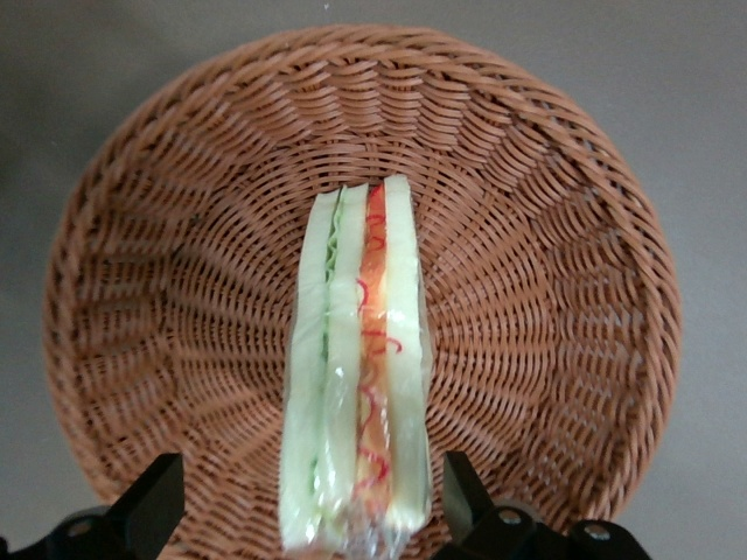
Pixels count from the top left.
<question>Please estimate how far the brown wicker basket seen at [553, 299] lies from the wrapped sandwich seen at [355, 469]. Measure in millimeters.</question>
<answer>About 146mm</answer>
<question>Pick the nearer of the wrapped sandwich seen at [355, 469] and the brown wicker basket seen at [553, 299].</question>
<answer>The wrapped sandwich</answer>
